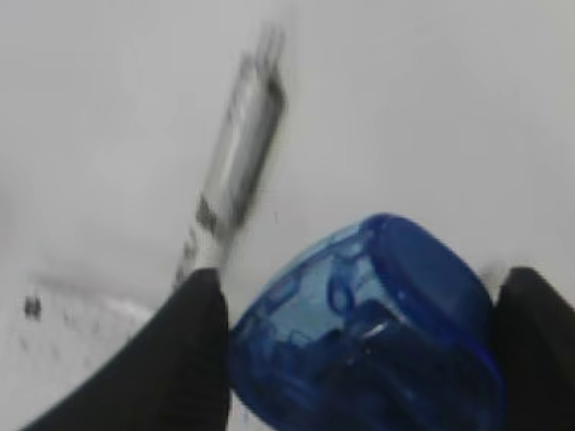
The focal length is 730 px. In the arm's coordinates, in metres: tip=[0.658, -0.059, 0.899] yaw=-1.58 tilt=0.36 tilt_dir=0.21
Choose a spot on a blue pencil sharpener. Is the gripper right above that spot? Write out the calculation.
Blue pencil sharpener: at (368, 343)
Spot straight below the gripper: (359, 289)
Error right in the image ≈ 0.003 m
Error up in the image ≈ -0.002 m
Image right, in the arm's axes = (cos(yaw), sin(yaw)) = (cos(-1.58), sin(-1.58)) = (-0.009, -1.000)
Image up, in the arm's axes = (-sin(yaw), cos(yaw)) = (1.000, -0.009)
Move = error right * image right + error up * image up = 0.003 * (-0.009, -1.000) + (-0.002) * (1.000, -0.009) = (-0.002, -0.003) m
New position = tip + move = (0.658, -0.059) + (-0.002, -0.003) = (0.656, -0.062) m
Distance to move = sqrt((-0.002)^2 + (-0.003)^2) = 0.004 m
Lined up (within 0.02 m)? 0.004 < 0.02, so yes
